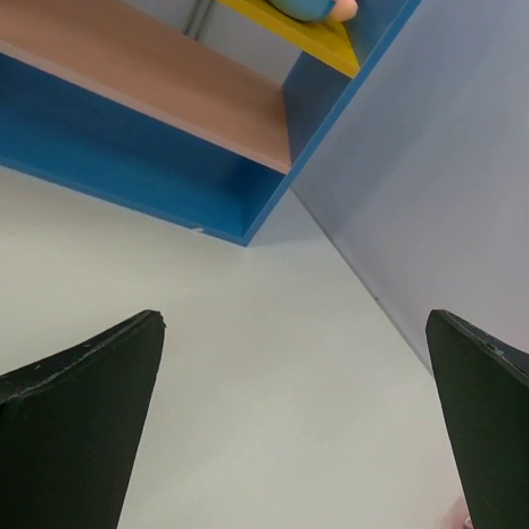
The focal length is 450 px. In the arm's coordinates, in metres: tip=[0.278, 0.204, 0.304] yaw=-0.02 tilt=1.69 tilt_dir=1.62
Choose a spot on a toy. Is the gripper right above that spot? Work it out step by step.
Toy: at (302, 0)
Where the gripper would land: below the image
Error right in the image ≈ -0.008 m
Error up in the image ≈ 0.366 m
Image right, in the arm's axes = (cos(yaw), sin(yaw)) = (cos(-0.02), sin(-0.02)) = (1.000, -0.020)
Image up, in the arm's axes = (-sin(yaw), cos(yaw)) = (0.020, 1.000)
Move = error right × image right + error up × image up = -0.008 × (1.000, -0.020) + 0.366 × (0.020, 1.000) = (-0.001, 0.366) m
Goal = tip + move = (0.278, 0.204) + (-0.001, 0.366) = (0.277, 0.570) m
Distance to move = √((-0.001)² + 0.366²) = 0.366 m
Lined up (within 0.02 m)? 0.366 ≥ 0.02, so no
